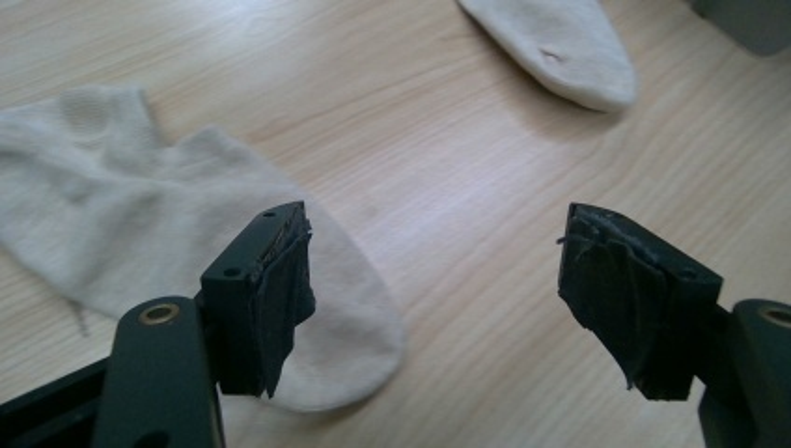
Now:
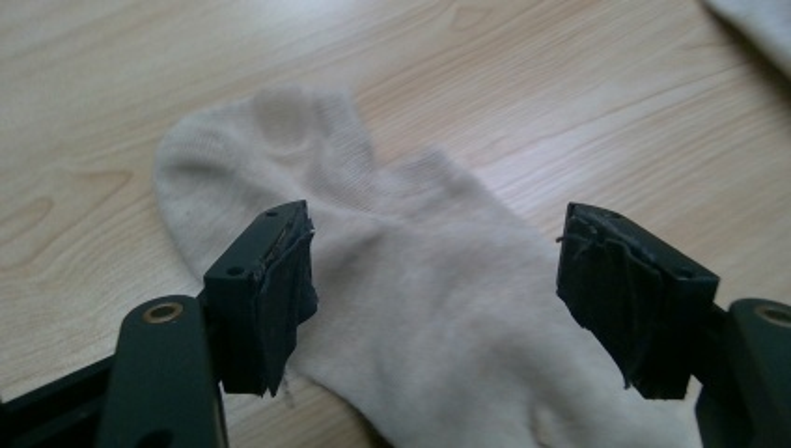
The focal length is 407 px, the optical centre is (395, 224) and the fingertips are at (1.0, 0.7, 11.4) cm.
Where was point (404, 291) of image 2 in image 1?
[174, 235]
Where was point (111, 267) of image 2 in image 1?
out of view
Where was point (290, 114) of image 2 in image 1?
[92, 109]
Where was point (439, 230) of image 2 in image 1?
[210, 188]
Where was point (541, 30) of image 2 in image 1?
[323, 32]
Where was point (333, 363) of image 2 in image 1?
[120, 297]
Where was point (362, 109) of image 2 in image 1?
[163, 103]
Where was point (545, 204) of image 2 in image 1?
[312, 166]
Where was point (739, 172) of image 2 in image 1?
[477, 131]
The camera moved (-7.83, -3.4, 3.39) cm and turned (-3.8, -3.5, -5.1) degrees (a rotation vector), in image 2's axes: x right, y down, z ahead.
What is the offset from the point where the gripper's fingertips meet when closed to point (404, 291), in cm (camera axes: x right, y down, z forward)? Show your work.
In image 1: (174, 235)
Lens distortion: small
Without the rotation = (174, 235) rotated by (3.8, 3.5, 5.1) degrees = (206, 190)
Shift in x = 206 - 404 = -198 px
Pixels from centre = 206 - 395 = -189 px
Depth = (focal length * move right - pixels from centre * move ahead) / shift = (407 * (-7.83) - (-189) * 3.39) / (-198) = (-3186.81 - (-640.71)) / (-198) = -2546.1 / (-198) = 12.9 cm
Right of the camera = (x - centre x) * depth / focal length = (404 - 395) * 12.9 / 407 = 0.3 cm
Down from the camera = (y - centre y) * depth / focal length = (291 - 224) * 12.9 / 407 = 2.1 cm
Offset = (right, down, depth) - fingertips = (0.3, 2.1, 12.9) - (1.0, 0.7, 11.4) = (-0.7, 1.4, 1.5) cm
Between the fingers? maybe
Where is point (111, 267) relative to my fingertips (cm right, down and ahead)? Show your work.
In image 1: out of view, so can't triangulate
Estimated depth ≈ 12.6 cm
Right of the camera = (x - centre x) * depth / focal length = (111 - 395) * 12.6 / 407 = -8.8 cm
Down from the camera = (y - centre y) * depth / focal length = (267 - 224) * 12.6 / 407 = 1.3 cm
Offset = (right, down, depth) - fingertips = (-8.8, 1.3, 12.6) - (1.0, 0.7, 11.4) = (-9.8, 0.6, 1.2) cm
Between the fingers? no
